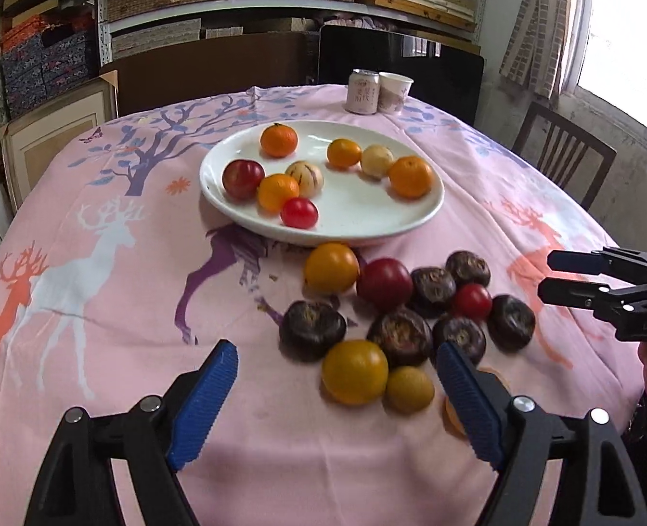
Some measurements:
> Which one's further back, the spot at pixel (x=138, y=136) or the spot at pixel (x=460, y=31)?
spot at pixel (x=460, y=31)
> what depth is the spot at pixel (x=241, y=397) at
(in metres) Roughly is fine. Digits only.
0.16
> what is distance between the spot at pixel (x=241, y=397) and the spot at pixel (x=346, y=293)
(in metres) Roughly is fine. Digits only.
0.11
